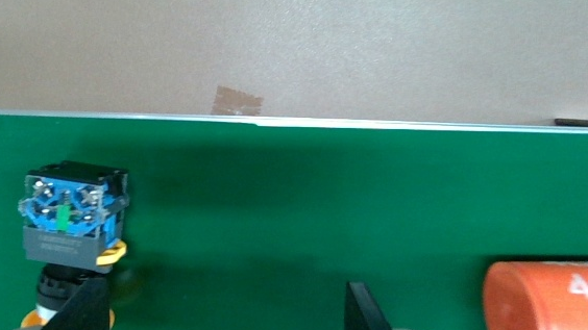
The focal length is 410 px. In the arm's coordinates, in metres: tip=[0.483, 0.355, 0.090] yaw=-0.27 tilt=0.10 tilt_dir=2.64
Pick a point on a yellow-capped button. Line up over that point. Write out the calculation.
Yellow-capped button: at (73, 218)
Spot straight below the gripper: (239, 267)
Error right in the image ≈ -0.067 m
Error up in the image ≈ 0.029 m
Image right, in the arm's axes = (cos(yaw), sin(yaw)) = (cos(-0.27), sin(-0.27)) = (0.964, -0.267)
Image up, in the arm's axes = (-sin(yaw), cos(yaw)) = (0.267, 0.964)
Move = error right × image right + error up × image up = -0.067 × (0.964, -0.267) + 0.029 × (0.267, 0.964) = (-0.057, 0.046) m
Goal = tip + move = (0.483, 0.355) + (-0.057, 0.046) = (0.426, 0.401) m
Distance to move = √((-0.057)² + 0.046²) = 0.073 m
Already lined up (within 0.02 m)? 0.073 ≥ 0.02, so no
